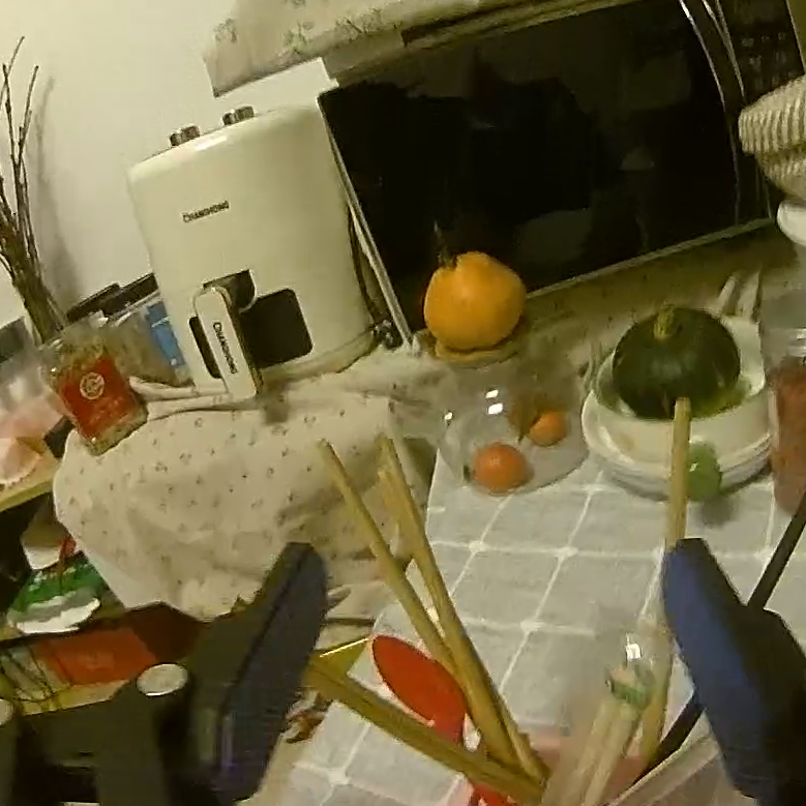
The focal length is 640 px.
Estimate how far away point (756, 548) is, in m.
0.386
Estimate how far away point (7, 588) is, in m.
0.789
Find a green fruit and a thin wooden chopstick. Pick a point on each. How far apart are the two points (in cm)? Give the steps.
Green fruit: pixel (675, 354), depth ≈ 44.6 cm
Thin wooden chopstick: pixel (404, 727), depth ≈ 18.4 cm
Difference across the image ≈ 20.7 cm
Depth difference = 44.6 − 18.4 = 26.2 cm
Total distance = √(difference across the image² + depth difference²) = √(20.7² + 26.2²) = 33.4 cm
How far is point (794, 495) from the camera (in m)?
0.384
